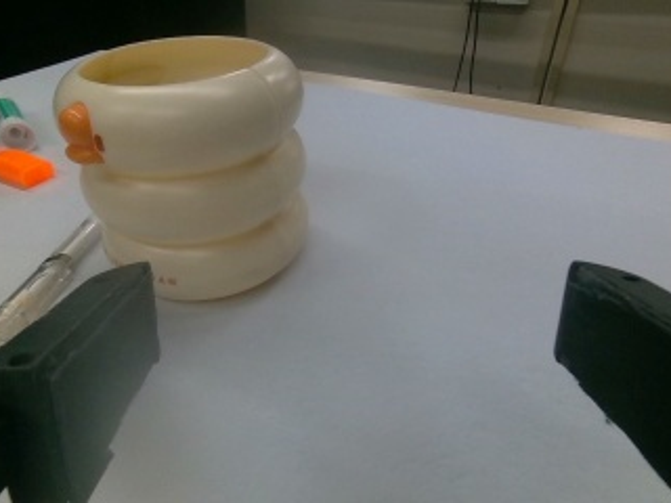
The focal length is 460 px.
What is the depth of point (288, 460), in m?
0.151
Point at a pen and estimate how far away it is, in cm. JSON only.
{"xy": [24, 307], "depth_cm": 20.3}
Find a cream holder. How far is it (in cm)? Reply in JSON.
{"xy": [179, 107], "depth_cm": 15.7}
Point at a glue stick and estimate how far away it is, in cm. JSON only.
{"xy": [15, 133], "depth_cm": 35.1}
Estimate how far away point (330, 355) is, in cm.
18.6
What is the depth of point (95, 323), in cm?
7.2
